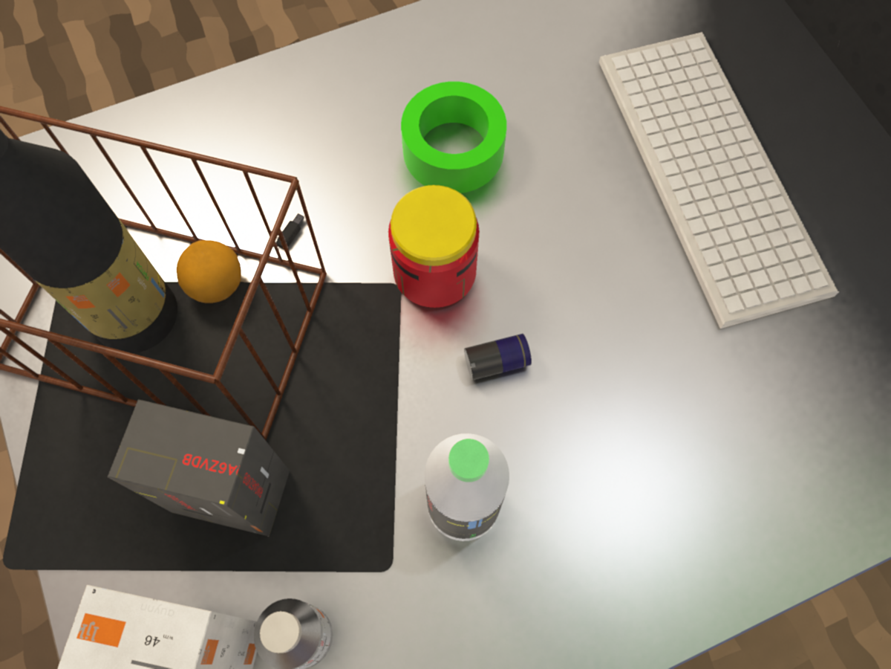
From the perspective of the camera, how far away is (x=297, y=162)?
91.6 centimetres

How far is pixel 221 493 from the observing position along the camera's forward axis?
0.62 m

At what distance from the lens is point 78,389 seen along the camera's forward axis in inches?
31.78

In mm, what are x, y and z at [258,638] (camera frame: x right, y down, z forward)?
(-149, 242, 648)

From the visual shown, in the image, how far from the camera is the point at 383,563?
750mm

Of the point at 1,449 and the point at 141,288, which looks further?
the point at 1,449

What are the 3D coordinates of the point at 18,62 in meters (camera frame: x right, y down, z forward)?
(-1.119, -0.714, 2.126)

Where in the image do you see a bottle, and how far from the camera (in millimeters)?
(292, 635), 626 millimeters

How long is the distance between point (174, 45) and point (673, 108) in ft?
5.40

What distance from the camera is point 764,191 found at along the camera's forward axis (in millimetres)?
883

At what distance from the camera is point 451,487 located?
623 mm

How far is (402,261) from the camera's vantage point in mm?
770

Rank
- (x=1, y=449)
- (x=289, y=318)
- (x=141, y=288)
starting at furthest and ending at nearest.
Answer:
(x=1, y=449) → (x=289, y=318) → (x=141, y=288)

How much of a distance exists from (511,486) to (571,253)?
262 mm

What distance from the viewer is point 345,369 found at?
0.82m

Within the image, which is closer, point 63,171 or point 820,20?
point 63,171

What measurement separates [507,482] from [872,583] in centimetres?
133.4

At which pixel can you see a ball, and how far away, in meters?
[209,271], 0.797 meters

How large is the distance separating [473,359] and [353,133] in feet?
1.05
